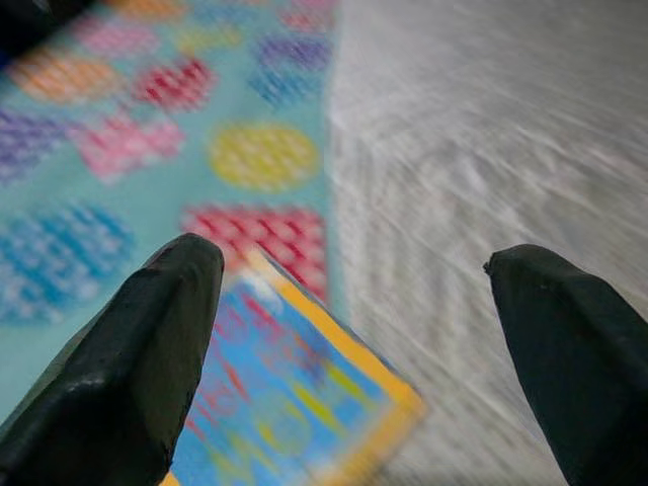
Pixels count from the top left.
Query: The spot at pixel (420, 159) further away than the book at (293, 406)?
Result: Yes.
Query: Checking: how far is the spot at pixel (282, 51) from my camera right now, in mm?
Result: 751 mm.
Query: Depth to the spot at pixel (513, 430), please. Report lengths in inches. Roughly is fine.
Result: 11 in.
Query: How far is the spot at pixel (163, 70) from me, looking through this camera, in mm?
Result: 665 mm.
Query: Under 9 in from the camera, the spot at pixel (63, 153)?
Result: No.
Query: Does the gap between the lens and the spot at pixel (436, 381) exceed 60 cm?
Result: No.
